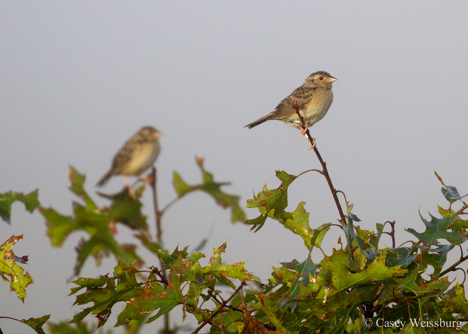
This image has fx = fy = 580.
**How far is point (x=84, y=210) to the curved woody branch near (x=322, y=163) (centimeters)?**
39.4

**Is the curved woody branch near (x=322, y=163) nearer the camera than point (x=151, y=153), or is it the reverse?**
curved woody branch near (x=322, y=163)

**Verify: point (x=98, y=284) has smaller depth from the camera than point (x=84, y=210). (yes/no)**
yes

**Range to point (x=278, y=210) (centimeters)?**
65.6

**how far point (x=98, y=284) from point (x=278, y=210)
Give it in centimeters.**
21.0

